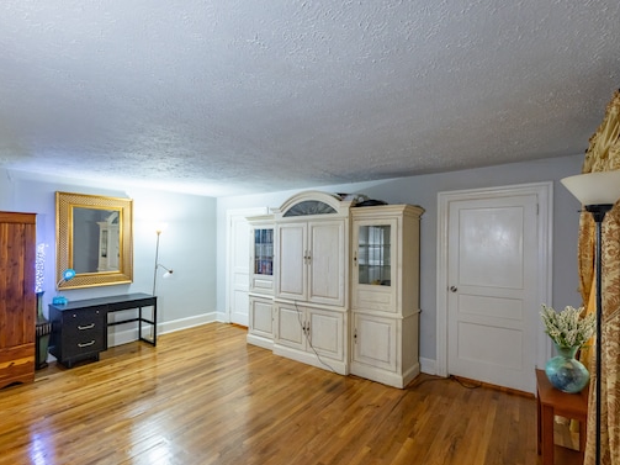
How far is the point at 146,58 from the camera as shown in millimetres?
1369

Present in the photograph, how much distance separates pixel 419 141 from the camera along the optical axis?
2566mm

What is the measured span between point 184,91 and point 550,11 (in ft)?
5.02

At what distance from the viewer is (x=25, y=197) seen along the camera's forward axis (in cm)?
359

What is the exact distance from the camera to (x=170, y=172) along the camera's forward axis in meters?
3.61

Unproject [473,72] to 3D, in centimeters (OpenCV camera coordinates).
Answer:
(73, -72, 155)

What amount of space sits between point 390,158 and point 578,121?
50.8 inches

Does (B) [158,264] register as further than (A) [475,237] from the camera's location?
Yes

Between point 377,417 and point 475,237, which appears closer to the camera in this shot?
point 377,417

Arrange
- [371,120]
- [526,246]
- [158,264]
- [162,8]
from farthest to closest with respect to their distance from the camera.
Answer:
[158,264] > [526,246] > [371,120] > [162,8]

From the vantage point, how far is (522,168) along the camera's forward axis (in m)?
3.26

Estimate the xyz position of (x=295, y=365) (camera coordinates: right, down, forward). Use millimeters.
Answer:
(-183, 1561, 3781)

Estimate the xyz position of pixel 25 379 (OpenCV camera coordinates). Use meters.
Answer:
(-2.82, 1.45, 3.04)

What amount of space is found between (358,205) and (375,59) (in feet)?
7.81

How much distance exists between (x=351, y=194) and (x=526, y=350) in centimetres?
238

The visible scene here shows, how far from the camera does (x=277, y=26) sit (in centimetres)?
119

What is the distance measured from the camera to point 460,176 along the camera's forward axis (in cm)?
356

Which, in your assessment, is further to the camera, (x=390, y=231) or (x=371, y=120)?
(x=390, y=231)

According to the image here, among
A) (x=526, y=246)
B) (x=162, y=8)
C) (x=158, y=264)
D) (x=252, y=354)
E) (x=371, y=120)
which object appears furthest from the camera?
(x=158, y=264)

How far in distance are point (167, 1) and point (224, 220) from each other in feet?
15.6

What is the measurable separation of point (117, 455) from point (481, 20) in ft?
9.93

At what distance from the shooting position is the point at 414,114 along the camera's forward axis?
6.67 feet

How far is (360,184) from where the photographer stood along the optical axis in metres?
4.23
